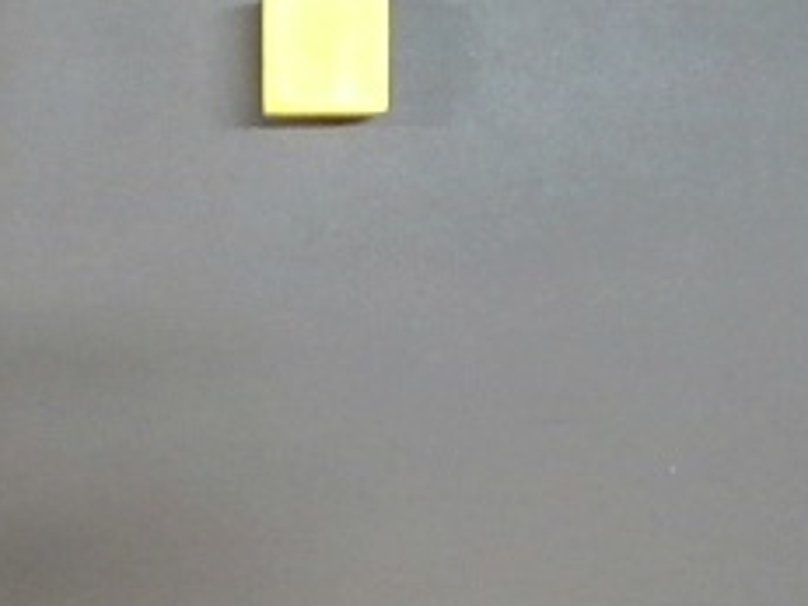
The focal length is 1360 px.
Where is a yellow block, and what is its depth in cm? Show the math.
Location: (327, 33)
Endpoints: (264, 50), (390, 50)
Apparent span = 390 - 264 = 126 px
Physical span ≈ 5.0 cm
Depth = focal length · physical span / apparent span = 1360 · 5.0 / 126 = 54.0 cm
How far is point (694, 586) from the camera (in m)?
0.607
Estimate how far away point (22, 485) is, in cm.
60.7
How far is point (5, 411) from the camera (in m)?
0.602
